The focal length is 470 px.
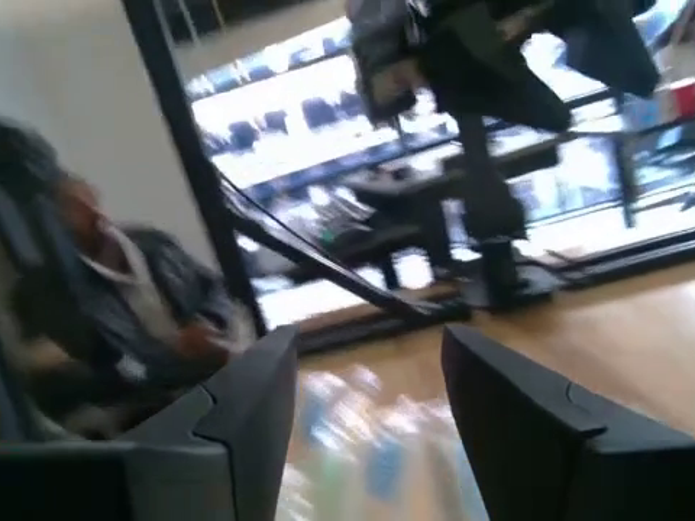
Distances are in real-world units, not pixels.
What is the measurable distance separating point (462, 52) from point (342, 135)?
3143 millimetres

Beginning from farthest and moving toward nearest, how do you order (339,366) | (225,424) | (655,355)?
(339,366) > (655,355) > (225,424)

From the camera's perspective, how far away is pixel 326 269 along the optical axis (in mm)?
644

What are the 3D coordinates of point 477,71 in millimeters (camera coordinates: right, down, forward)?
(65, -95, 236)

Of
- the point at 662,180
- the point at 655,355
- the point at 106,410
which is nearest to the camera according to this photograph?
the point at 655,355

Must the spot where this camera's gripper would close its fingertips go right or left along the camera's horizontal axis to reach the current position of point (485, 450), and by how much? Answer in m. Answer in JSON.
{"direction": "right", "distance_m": 0.018}

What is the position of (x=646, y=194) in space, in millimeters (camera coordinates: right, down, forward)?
(1755, -388, 2782)

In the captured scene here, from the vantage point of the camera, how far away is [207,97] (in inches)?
124.33

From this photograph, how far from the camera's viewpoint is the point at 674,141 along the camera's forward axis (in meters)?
2.60

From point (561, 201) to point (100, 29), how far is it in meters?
2.95

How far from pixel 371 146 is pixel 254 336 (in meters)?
2.79

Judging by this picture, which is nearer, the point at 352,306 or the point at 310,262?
the point at 310,262

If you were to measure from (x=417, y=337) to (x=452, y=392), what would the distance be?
1.784 ft

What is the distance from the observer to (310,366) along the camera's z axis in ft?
2.09

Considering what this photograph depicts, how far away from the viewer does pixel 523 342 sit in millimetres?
550

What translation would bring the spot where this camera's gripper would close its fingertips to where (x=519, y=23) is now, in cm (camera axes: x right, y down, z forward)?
(8.3, -14.3, 13.7)

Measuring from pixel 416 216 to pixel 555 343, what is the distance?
1.699 ft

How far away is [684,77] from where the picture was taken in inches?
99.39

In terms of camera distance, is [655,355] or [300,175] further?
[300,175]

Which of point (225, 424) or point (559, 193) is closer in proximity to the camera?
point (225, 424)

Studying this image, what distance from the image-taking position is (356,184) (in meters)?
1.24

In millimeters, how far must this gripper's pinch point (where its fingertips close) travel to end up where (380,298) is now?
548

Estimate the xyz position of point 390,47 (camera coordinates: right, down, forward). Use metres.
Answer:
(0.022, -0.112, 0.244)

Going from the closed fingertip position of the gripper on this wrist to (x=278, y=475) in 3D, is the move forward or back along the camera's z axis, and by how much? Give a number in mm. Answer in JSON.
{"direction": "back", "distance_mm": 25}

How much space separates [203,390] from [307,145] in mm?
3335

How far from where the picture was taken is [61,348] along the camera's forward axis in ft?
2.26

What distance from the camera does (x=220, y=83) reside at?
3123 millimetres
